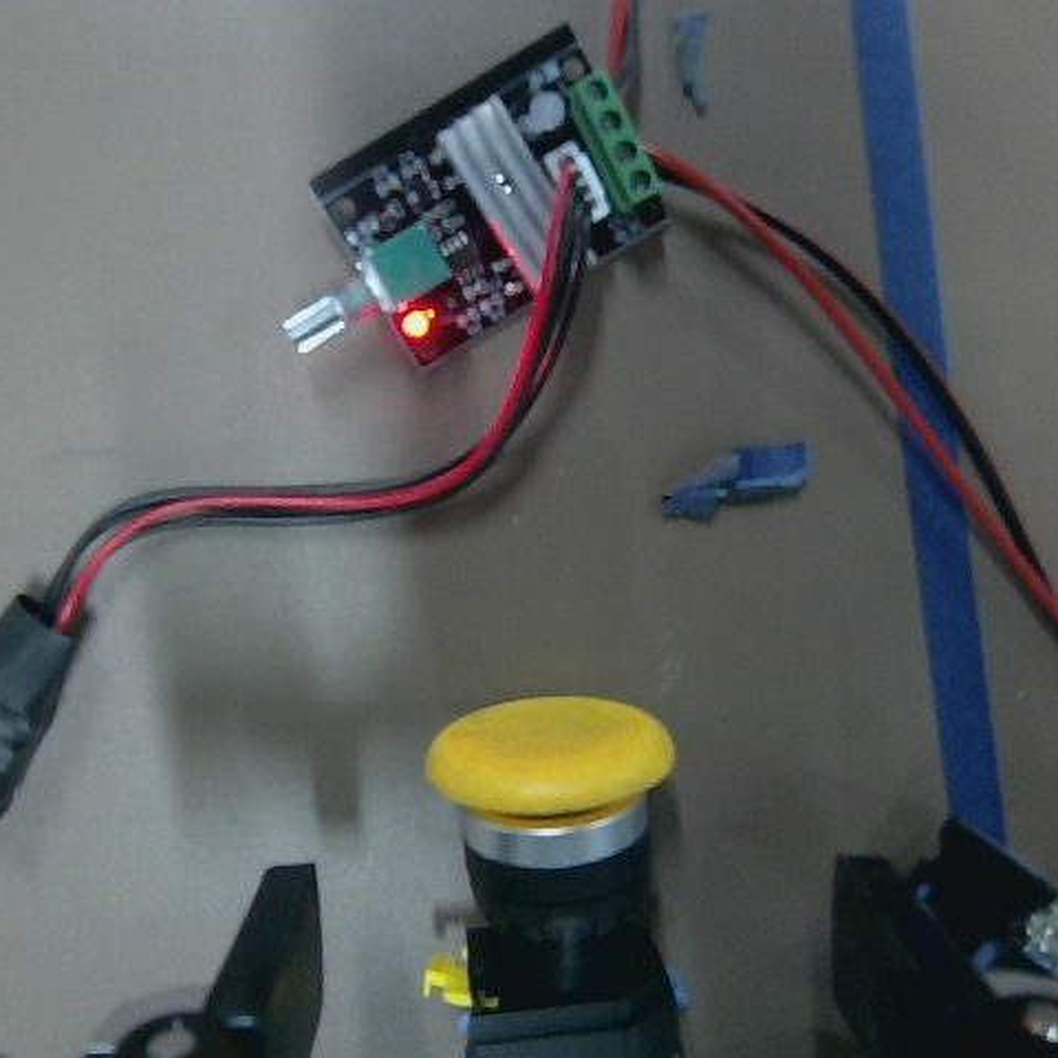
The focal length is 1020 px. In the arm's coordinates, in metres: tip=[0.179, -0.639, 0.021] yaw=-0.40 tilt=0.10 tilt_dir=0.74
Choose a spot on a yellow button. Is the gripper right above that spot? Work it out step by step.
Yellow button: pixel (532, 754)
Where the gripper would land: (570, 899)
Offset right in the picture ~ -0.005 m
Offset up in the picture ~ 0.025 m
Picture right, in the arm's axes = (cos(yaw), sin(yaw)) = (cos(-0.40), sin(-0.40)) = (0.921, -0.389)
Picture up, in the arm's axes = (-sin(yaw), cos(yaw)) = (0.389, 0.921)
Move = offset right * picture right + offset up * picture up = -0.005 * (0.921, -0.389) + 0.025 * (0.389, 0.921) = (0.005, 0.025) m
New position = tip + move = (0.179, -0.639) + (0.005, 0.025) = (0.184, -0.614) m
Distance to move = sqrt(0.005**2 + 0.025**2) = 0.025 m
Lined up (within 0.02 m)? 0.025 >= 0.02, so no
